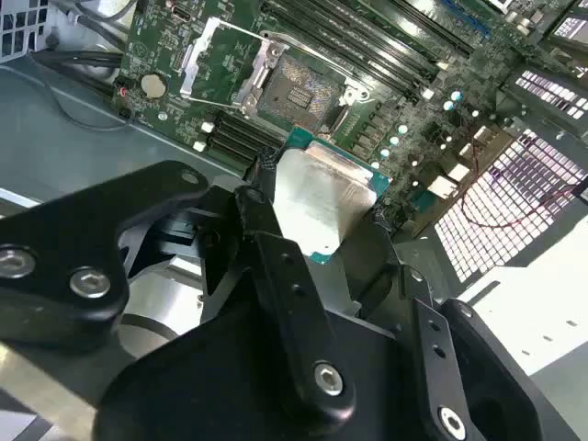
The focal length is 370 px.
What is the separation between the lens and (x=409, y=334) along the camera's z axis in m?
0.087

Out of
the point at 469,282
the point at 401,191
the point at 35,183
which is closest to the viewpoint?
the point at 35,183

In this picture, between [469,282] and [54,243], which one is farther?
[469,282]

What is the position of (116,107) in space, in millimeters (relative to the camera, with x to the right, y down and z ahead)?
(-155, -98, 319)

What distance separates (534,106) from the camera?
10.43 inches

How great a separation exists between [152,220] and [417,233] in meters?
0.310

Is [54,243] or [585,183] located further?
[585,183]

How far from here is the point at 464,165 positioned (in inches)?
12.43

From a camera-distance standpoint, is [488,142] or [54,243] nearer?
[54,243]

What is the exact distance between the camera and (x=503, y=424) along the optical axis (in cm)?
8.5

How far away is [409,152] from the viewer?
338 mm

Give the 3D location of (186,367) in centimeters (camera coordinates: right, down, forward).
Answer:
(-1.8, 2.5, 6.1)

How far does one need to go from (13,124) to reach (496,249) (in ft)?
1.157

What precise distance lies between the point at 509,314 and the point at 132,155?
50.1 cm

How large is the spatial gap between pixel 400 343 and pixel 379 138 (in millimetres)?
269

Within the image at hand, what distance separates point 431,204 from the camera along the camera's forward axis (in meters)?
0.354

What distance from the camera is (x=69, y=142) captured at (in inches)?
10.40

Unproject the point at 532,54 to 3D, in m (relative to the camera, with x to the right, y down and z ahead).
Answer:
(0.168, -0.115, 0.252)

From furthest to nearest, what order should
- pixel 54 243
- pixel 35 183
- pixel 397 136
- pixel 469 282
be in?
pixel 397 136, pixel 469 282, pixel 35 183, pixel 54 243

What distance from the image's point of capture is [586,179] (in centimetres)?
22.1

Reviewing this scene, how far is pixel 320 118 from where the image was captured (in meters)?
0.319
